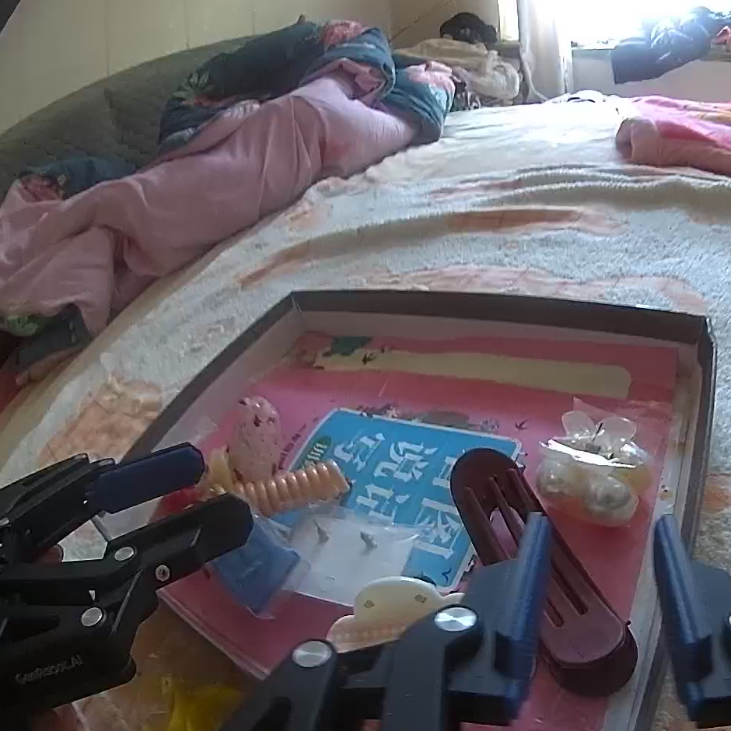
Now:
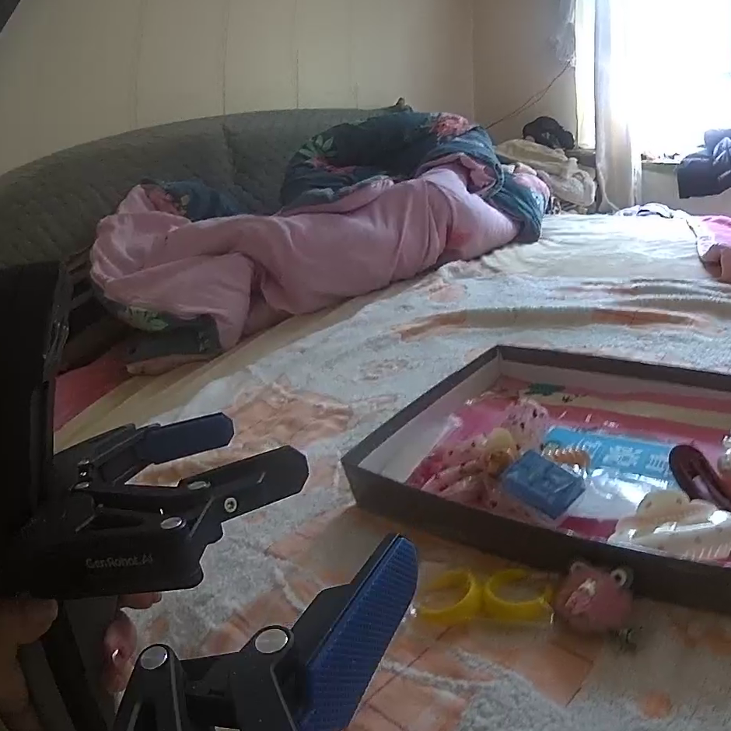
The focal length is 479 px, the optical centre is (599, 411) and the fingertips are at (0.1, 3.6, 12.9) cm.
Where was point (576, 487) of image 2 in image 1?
[278, 562]
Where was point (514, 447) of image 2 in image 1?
[229, 480]
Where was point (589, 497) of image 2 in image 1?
[322, 561]
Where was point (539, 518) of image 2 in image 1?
[234, 610]
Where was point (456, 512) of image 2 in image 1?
[156, 597]
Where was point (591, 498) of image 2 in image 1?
[325, 561]
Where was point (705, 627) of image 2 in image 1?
out of view
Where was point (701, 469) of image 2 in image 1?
[505, 495]
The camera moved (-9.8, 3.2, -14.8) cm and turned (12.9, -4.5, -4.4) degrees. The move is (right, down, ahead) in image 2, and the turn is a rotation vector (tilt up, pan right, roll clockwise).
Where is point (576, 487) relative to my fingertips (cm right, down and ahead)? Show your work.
Same point in image 1: (278, 562)
Lens distortion: too large to triangulate
Depth ≈ 28.4 cm
Right of the camera = (x − centre x) × depth / focal length = (576 − 599) × 28.4 / 479 = -1.4 cm
Down from the camera = (y − centre y) × depth / focal length = (487 − 411) × 28.4 / 479 = 4.5 cm
From the fingertips = (right, down, depth) − fingertips = (-1.4, 4.5, 28.4) − (0.1, 3.6, 12.9) = (-1.5, 0.9, 15.5) cm
Between the fingers? no
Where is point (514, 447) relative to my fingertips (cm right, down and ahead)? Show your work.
Same point in image 1: (229, 480)
Lens distortion: too large to triangulate
Depth ≈ 31.6 cm
Right of the camera = (x − centre x) × depth / focal length = (514 − 599) × 31.6 / 479 = -5.6 cm
Down from the camera = (y − centre y) × depth / focal length = (447 − 411) × 31.6 / 479 = 2.4 cm
From the fingertips = (right, down, depth) − fingertips = (-5.6, 2.4, 31.6) − (0.1, 3.6, 12.9) = (-5.7, -1.2, 18.7) cm
Between the fingers? no
